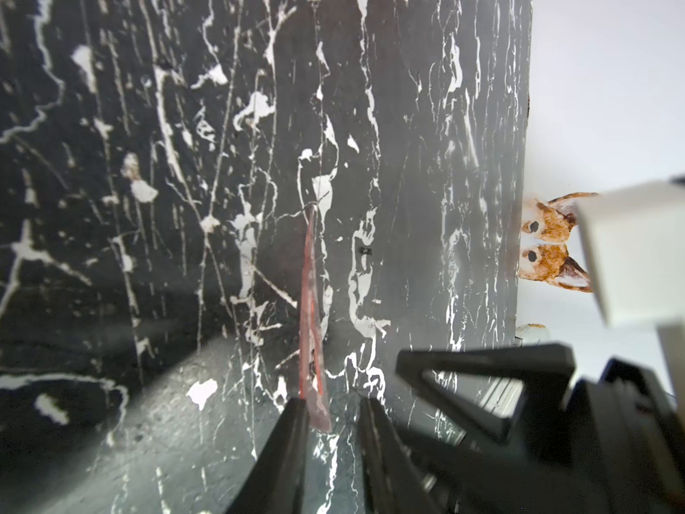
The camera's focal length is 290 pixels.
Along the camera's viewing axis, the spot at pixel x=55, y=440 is 8.2 centimetres out.
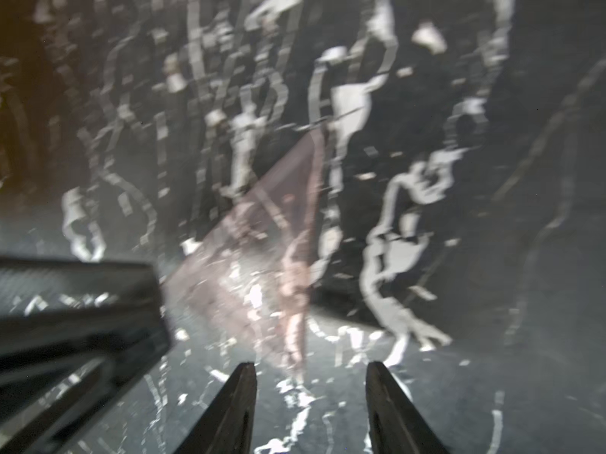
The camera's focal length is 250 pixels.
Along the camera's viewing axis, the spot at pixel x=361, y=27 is 10.1 centimetres out.
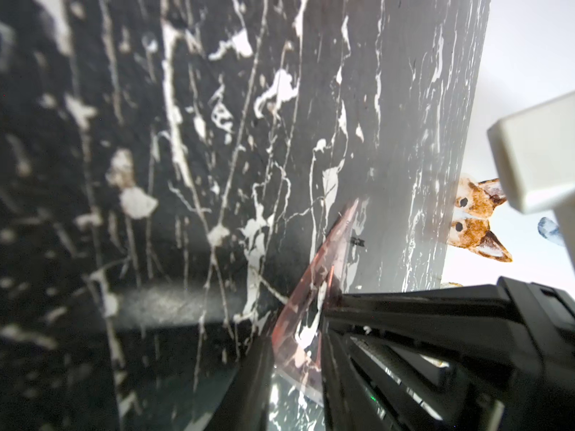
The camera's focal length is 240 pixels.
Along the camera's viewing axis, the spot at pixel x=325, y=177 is 9.8 centimetres out.
